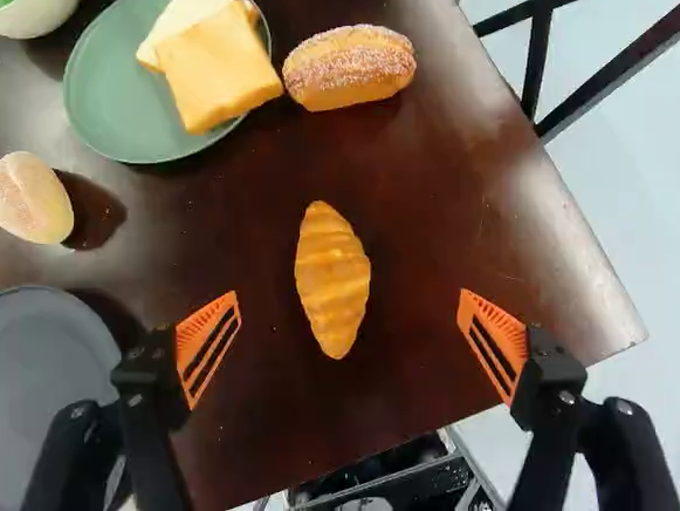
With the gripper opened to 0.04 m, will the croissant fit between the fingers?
No.
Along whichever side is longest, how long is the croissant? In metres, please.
0.133 m.
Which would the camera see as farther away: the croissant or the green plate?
The green plate.
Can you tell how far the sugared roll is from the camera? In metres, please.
0.262 m.
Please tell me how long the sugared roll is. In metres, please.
0.133 m.
